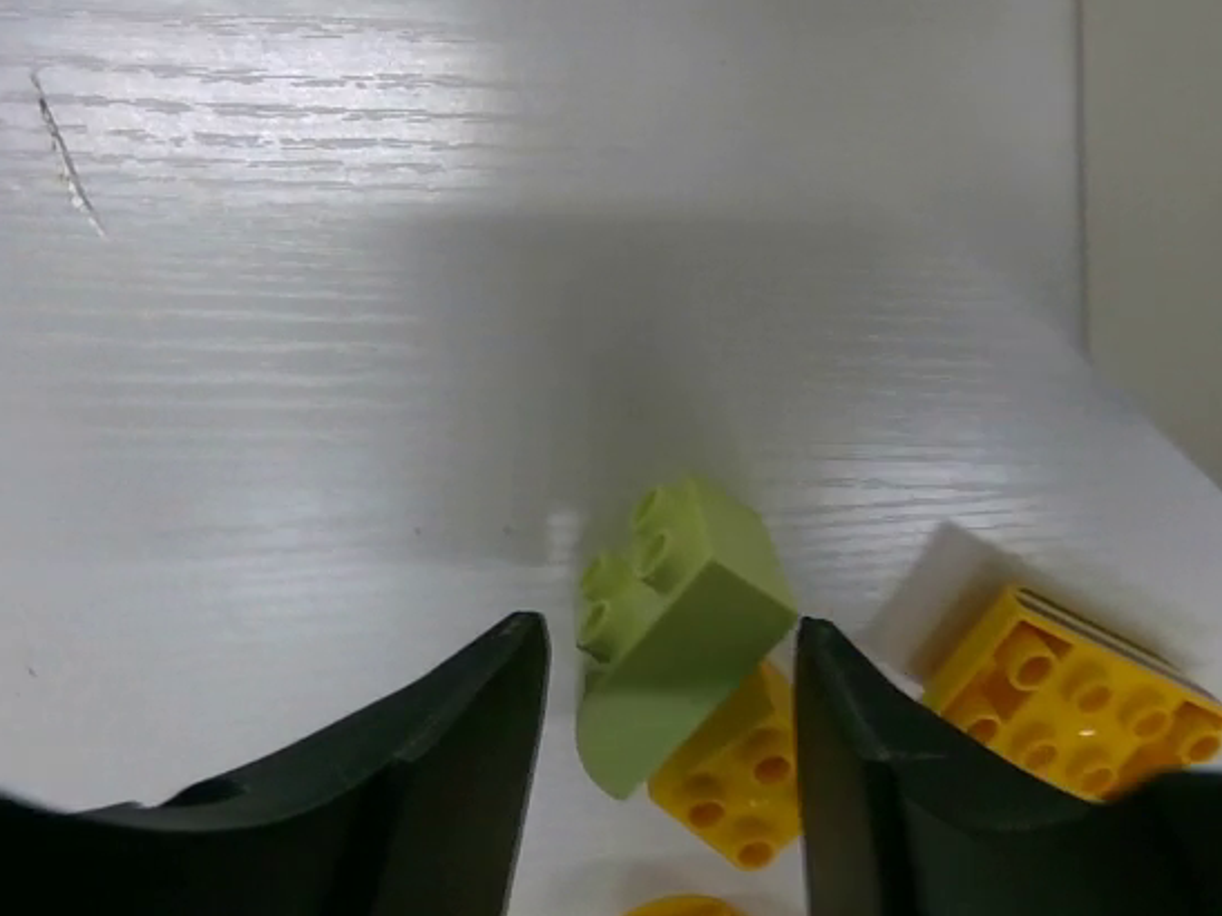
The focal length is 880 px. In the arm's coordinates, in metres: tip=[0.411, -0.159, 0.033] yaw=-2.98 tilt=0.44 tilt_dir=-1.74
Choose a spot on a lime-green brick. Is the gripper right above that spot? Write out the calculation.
Lime-green brick: pixel (680, 595)
Where the gripper would land: (654, 638)
Gap right in the picture ≈ 0.002 m
Gap up in the picture ≈ 0.015 m
Picture right, in the arm's axes = (cos(yaw), sin(yaw)) = (cos(-2.98), sin(-2.98)) = (-0.987, -0.161)
Picture up, in the arm's axes = (-sin(yaw), cos(yaw)) = (0.161, -0.987)
Move = gap right · picture right + gap up · picture up = 0.002 · (-0.987, -0.161) + 0.015 · (0.161, -0.987) = (0.000, -0.015) m
Target = tip + move = (0.411, -0.159) + (0.000, -0.015) = (0.411, -0.174) m
Length of the move = √(0.000² + (-0.015)²) = 0.015 m
Lined up (within 0.02 m)? 0.015 < 0.02, so yes
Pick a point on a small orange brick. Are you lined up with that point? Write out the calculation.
Small orange brick: pixel (740, 767)
Where the gripper would land: (654, 638)
Gap right in the picture ≈ 0.016 m
Gap up in the picture ≈ -0.032 m
Picture right, in the arm's axes = (cos(yaw), sin(yaw)) = (cos(-2.98), sin(-2.98)) = (-0.987, -0.161)
Picture up, in the arm's axes = (-sin(yaw), cos(yaw)) = (0.161, -0.987)
Move = gap right · picture right + gap up · picture up = 0.016 · (-0.987, -0.161) + (-0.032) · (0.161, -0.987) = (-0.021, 0.029) m
Target = tip + move = (0.411, -0.159) + (-0.021, 0.029) = (0.390, -0.130) m
Length of the move = √((-0.021)² + 0.029²) = 0.036 m
Lined up (within 0.02 m)? 0.036 ≥ 0.02, so no
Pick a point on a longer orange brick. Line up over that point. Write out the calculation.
Longer orange brick: pixel (1075, 689)
Where the gripper would land: (654, 638)
Gap right in the picture ≈ 0.081 m
Gap up in the picture ≈ -0.019 m
Picture right, in the arm's axes = (cos(yaw), sin(yaw)) = (cos(-2.98), sin(-2.98)) = (-0.987, -0.161)
Picture up, in the arm's axes = (-sin(yaw), cos(yaw)) = (0.161, -0.987)
Move = gap right · picture right + gap up · picture up = 0.081 · (-0.987, -0.161) + (-0.019) · (0.161, -0.987) = (-0.083, 0.006) m
Target = tip + move = (0.411, -0.159) + (-0.083, 0.006) = (0.328, -0.153) m
Length of the move = √((-0.083)² + 0.006²) = 0.083 m
Lined up already (within 0.02 m)? 0.083 ≥ 0.02, so no
